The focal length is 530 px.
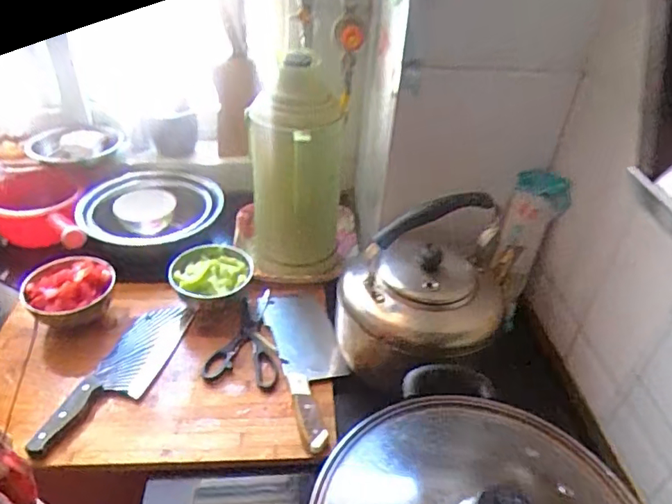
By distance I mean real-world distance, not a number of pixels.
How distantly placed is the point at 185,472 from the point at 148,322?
277 millimetres

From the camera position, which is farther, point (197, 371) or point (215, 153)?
point (215, 153)

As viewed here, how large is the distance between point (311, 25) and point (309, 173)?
0.33 meters

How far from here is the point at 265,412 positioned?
0.75m

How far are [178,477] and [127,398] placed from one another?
139 mm

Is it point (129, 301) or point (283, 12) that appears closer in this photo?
point (129, 301)

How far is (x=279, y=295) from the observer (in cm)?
96.8

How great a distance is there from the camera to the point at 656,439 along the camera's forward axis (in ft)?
2.10

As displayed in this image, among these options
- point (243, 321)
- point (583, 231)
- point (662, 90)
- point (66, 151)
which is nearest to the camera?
point (662, 90)

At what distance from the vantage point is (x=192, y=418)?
28.85 inches

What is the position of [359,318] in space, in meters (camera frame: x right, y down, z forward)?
(0.032, 0.093, 0.734)

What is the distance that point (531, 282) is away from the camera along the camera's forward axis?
3.120ft

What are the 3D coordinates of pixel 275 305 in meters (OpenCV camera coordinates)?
(-0.107, 0.096, 0.944)

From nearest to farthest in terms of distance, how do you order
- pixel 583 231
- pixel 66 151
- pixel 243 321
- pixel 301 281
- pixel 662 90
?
pixel 662 90 → pixel 583 231 → pixel 243 321 → pixel 301 281 → pixel 66 151

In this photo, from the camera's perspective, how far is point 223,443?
27.87 inches

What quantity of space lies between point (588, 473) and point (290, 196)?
624 mm

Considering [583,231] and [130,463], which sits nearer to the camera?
[130,463]

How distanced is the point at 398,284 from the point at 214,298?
302 mm

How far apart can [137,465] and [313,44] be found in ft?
2.66

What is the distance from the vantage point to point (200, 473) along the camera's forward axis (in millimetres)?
691

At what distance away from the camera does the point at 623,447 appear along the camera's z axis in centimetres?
68.6

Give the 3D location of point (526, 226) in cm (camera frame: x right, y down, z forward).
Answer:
(30.8, -4.1, 85.6)

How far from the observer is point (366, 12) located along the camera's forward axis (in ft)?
3.46
